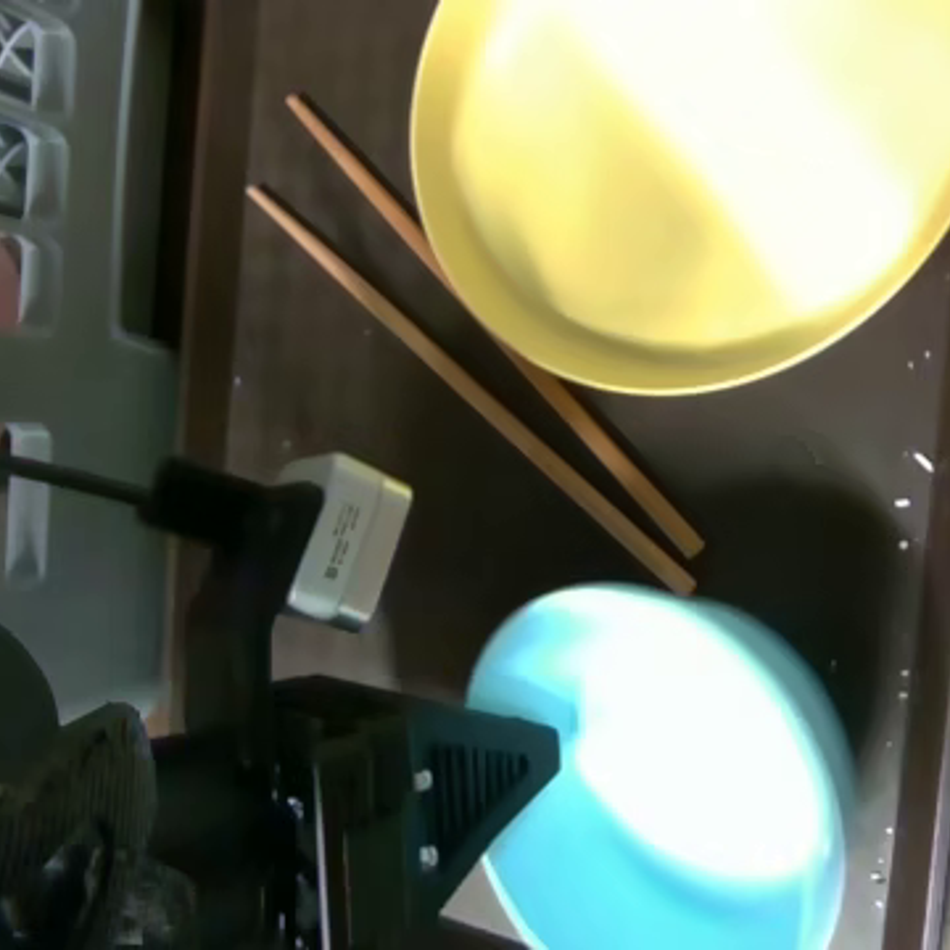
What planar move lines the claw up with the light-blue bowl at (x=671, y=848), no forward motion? Right: 3.4 cm / down: 14.8 cm
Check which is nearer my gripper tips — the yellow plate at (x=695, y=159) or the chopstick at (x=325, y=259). The yellow plate
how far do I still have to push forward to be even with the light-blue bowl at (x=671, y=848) 12.3 cm
